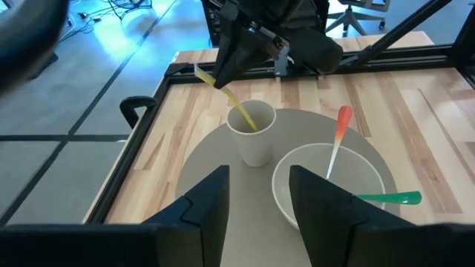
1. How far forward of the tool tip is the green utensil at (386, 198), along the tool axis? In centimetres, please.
16.5 centimetres.
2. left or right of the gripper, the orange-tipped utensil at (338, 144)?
Right.
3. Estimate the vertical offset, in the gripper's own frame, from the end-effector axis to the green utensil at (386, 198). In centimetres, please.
12.5 centimetres down.
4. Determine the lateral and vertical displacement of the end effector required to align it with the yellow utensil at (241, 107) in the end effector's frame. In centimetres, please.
0.7 centimetres left, 4.2 centimetres down.
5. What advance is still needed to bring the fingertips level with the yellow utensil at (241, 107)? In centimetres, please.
31.4 centimetres.
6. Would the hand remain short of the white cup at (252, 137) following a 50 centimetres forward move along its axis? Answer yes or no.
No.
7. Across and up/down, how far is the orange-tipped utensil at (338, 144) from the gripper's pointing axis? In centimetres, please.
14.4 centimetres right, 8.7 centimetres down.
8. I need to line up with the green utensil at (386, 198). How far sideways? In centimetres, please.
17.9 centimetres right.
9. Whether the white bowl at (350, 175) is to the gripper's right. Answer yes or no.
Yes.
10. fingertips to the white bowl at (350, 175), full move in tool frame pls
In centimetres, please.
16.2 centimetres right, 13.0 centimetres down, 23.3 centimetres forward.
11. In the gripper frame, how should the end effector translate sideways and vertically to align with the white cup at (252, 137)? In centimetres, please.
1.1 centimetres right, 7.9 centimetres down.
